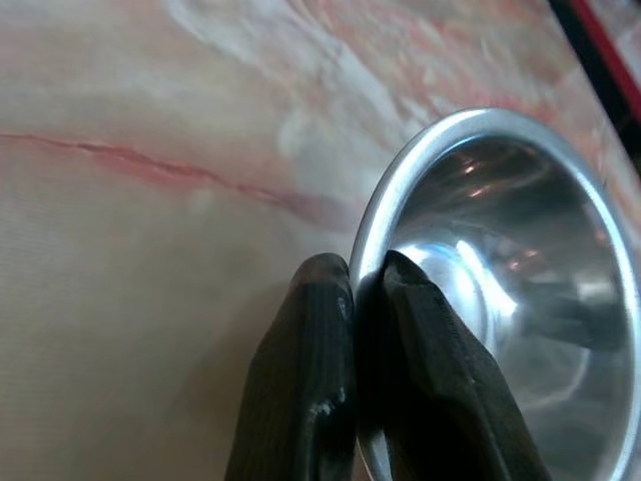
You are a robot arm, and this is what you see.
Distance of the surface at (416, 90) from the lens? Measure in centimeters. 22.8
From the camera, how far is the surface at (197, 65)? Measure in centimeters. 15.8
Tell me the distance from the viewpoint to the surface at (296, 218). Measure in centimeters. 14.7
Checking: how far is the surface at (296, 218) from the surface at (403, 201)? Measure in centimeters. 6.2
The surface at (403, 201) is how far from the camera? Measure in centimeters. 9.1
